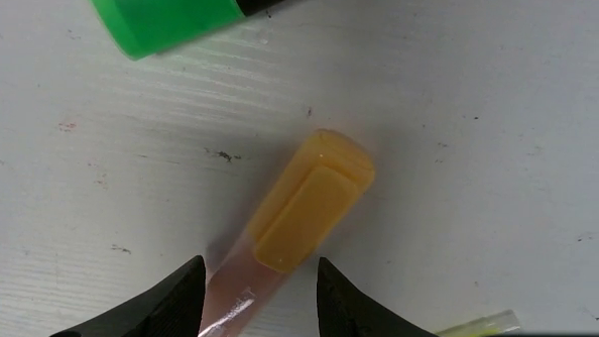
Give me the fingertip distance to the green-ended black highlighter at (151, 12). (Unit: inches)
3.6in
